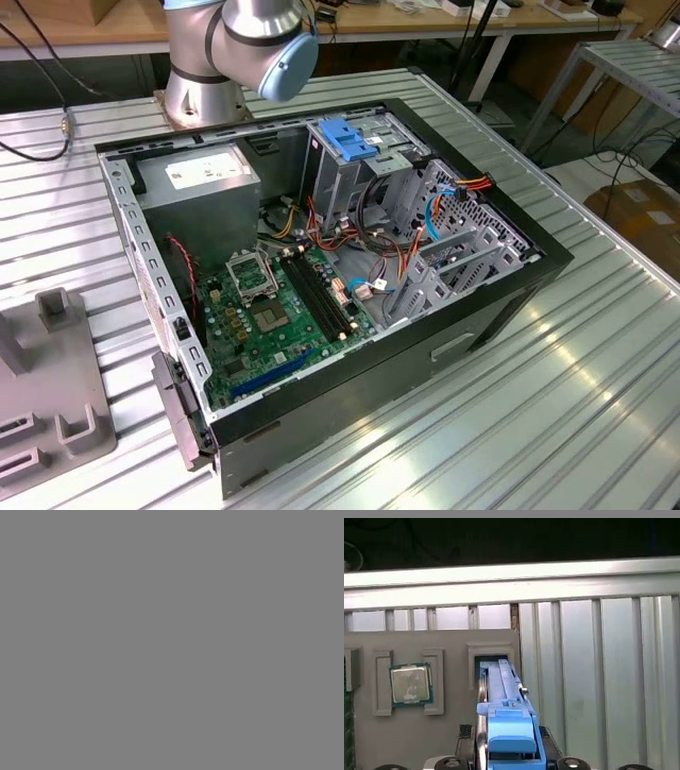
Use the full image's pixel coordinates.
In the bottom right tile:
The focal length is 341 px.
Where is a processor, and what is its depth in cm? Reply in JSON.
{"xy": [411, 684], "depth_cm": 30.4}
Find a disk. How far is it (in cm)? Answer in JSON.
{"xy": [502, 684], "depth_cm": 18.7}
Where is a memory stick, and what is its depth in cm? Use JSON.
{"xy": [346, 715], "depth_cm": 30.0}
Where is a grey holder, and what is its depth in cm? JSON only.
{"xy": [454, 641], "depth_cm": 31.8}
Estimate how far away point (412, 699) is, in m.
0.305
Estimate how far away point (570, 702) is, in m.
0.330
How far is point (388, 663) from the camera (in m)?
0.307
